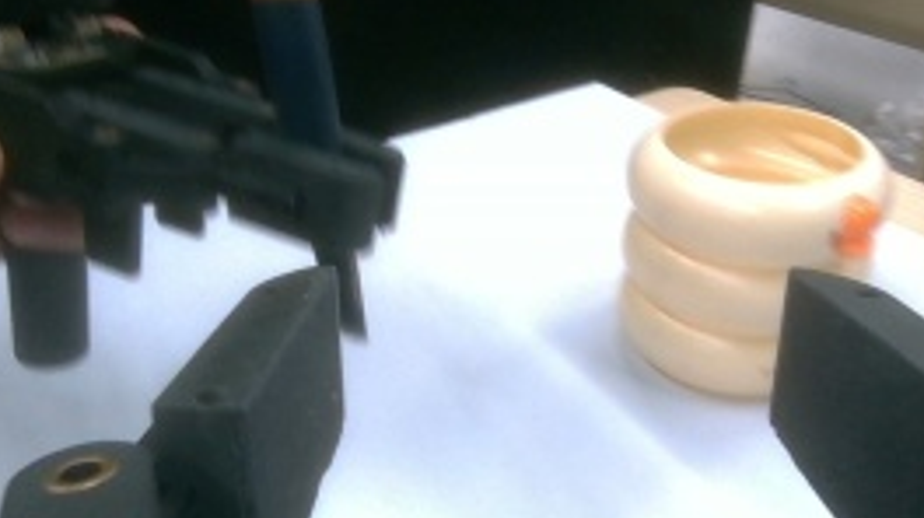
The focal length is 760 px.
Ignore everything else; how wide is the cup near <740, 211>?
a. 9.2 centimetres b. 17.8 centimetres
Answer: a. 9.2 centimetres
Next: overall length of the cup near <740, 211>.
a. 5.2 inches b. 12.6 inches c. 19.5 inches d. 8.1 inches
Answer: a. 5.2 inches
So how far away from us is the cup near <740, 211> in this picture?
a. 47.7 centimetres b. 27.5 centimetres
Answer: b. 27.5 centimetres
